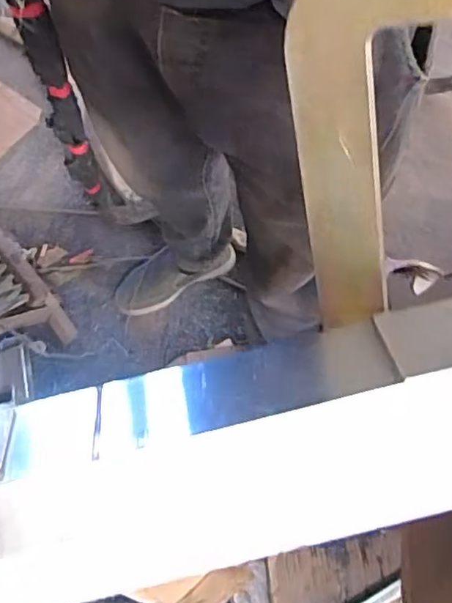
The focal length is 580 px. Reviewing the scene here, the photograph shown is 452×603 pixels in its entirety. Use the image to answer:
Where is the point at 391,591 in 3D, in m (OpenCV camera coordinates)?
(0.278, 0.482, 1.023)

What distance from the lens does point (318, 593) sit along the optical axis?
1051 mm

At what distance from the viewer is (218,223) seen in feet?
3.45

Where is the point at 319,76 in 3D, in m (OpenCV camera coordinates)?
(0.043, -0.103, 0.255)

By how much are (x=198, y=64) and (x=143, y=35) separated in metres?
0.06

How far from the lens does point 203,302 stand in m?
1.28

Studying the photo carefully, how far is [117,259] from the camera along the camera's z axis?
1.29 m

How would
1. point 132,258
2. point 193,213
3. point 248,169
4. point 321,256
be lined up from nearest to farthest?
1. point 321,256
2. point 248,169
3. point 193,213
4. point 132,258

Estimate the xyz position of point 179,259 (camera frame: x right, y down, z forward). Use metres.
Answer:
(-0.095, -0.090, 1.169)

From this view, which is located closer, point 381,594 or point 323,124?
point 323,124

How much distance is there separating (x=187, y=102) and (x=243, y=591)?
2.809 ft

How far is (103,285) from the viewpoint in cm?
125.2

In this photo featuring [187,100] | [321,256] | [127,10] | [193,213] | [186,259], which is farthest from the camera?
[186,259]

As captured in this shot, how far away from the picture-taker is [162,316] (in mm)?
1268

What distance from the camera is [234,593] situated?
3.405 feet

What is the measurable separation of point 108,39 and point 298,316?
0.51 meters

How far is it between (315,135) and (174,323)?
1015 mm

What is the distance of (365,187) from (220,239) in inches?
33.86

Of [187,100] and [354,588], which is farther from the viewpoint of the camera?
[354,588]

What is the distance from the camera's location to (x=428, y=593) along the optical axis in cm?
71.6

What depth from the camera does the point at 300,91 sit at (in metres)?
0.26

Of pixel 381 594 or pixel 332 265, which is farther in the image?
pixel 381 594

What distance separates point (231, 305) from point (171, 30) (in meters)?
0.84
